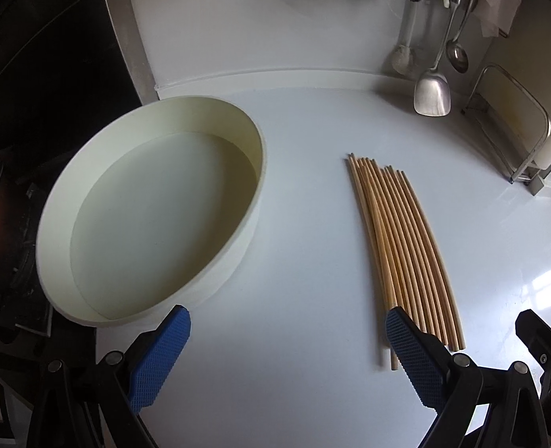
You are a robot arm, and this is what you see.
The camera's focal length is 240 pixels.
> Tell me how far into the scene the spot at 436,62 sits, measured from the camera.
29.6 cm
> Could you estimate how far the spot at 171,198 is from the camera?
26.1 cm
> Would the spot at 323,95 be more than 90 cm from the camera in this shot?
no
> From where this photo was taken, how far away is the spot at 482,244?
24.1 cm
